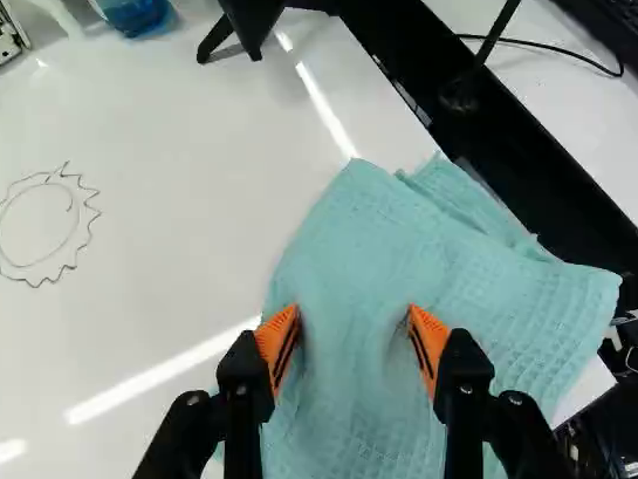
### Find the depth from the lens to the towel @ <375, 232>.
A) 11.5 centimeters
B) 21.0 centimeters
B) 21.0 centimeters

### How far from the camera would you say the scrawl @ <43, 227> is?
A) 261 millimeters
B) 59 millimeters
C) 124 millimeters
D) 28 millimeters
A) 261 millimeters

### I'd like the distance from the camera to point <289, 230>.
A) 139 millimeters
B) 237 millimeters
B) 237 millimeters

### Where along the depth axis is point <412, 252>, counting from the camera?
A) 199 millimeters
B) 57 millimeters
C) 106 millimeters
A) 199 millimeters

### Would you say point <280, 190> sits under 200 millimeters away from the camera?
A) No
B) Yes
A) No

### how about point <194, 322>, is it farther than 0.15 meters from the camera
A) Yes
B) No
A) Yes

